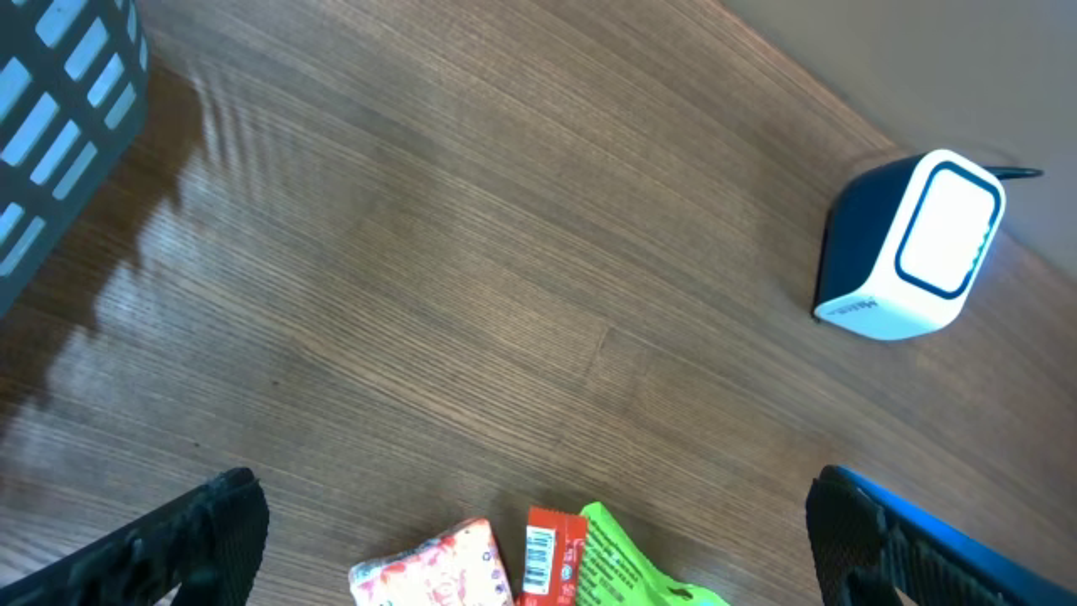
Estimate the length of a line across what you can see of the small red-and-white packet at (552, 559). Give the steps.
Real span ≈ 3.2 cm
Opposite edges: (525, 556), (580, 563)
Span in pixels = √((580 − 525)² + (563 − 556)²) = 55 px
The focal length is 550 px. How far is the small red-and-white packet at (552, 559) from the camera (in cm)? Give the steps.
Depth = focal length × real span / span in pixels = 550 × 3.2 / 55 = 32.0 cm
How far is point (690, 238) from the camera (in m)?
0.393
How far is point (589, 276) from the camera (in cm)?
36.1
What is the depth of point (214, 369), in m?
0.278
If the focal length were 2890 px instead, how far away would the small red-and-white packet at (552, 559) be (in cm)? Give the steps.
Depth = focal length × real span / span in pixels = 2890 × 3.2 / 55 = 168.1 cm
